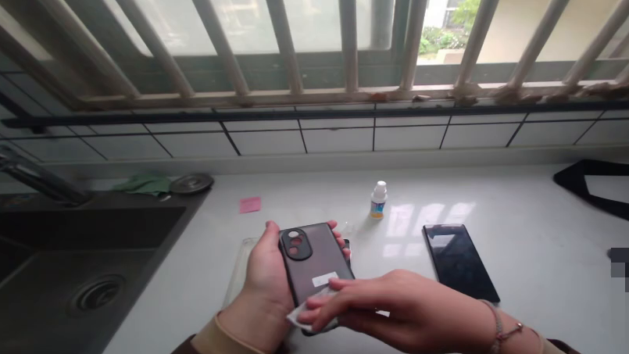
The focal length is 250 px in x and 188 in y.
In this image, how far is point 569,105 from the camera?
16.47 inches

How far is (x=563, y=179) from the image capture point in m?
0.454

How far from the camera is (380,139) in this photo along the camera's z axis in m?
0.529

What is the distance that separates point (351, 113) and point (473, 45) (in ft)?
0.791

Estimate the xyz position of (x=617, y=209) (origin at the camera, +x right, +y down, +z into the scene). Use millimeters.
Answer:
(541, 77, 365)

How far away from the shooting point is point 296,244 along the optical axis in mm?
323

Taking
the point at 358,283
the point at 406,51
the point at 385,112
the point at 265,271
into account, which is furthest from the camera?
the point at 385,112

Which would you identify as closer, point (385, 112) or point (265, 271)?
point (265, 271)

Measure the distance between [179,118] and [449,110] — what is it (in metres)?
0.517

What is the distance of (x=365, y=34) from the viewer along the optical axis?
516 mm

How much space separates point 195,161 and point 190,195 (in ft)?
0.345

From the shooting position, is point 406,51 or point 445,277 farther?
point 406,51

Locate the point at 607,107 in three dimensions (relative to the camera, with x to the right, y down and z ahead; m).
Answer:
(0.564, -0.181, 0.413)

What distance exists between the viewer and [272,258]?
0.959 ft

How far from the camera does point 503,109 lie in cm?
44.2

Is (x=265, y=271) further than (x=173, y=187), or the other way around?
(x=173, y=187)

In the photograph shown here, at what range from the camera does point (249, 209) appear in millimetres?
534

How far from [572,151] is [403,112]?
424mm

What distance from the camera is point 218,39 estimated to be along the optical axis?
429mm

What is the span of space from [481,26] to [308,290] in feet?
1.782

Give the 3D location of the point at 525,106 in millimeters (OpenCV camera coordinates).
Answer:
(400, -180, 432)

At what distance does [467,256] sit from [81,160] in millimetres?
843

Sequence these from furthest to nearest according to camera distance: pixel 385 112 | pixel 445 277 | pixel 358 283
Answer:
pixel 385 112 → pixel 445 277 → pixel 358 283
